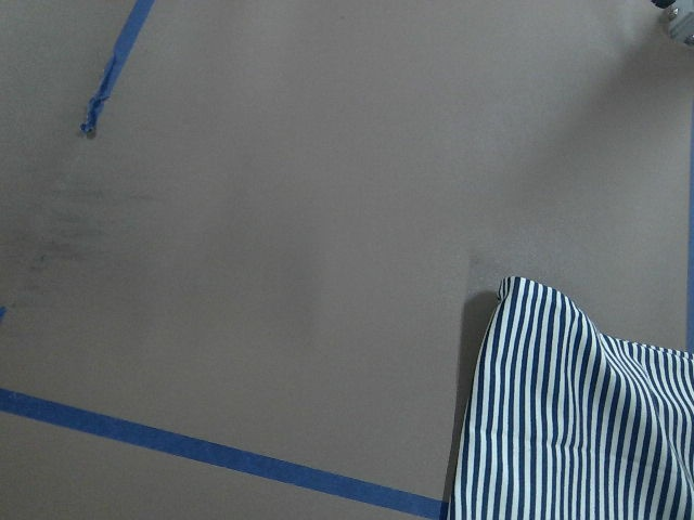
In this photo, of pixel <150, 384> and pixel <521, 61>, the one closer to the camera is pixel <150, 384>.
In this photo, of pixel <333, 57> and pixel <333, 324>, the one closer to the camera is pixel <333, 324>.
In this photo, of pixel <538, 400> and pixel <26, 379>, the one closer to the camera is pixel <26, 379>.
